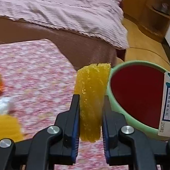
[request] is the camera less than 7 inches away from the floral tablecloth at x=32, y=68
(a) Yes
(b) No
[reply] (b) No
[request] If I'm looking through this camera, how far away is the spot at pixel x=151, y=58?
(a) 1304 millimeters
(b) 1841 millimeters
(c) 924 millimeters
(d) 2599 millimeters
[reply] (b) 1841 millimeters
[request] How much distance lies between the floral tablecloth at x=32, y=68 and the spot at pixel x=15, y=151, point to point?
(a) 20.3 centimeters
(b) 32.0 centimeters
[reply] (b) 32.0 centimeters
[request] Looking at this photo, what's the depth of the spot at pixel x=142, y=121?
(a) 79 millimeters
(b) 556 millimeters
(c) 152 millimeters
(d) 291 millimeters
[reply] (b) 556 millimeters
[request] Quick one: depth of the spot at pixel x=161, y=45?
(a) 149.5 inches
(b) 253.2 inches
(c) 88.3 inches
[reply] (c) 88.3 inches
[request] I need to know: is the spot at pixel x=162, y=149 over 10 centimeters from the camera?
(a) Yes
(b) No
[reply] (b) No
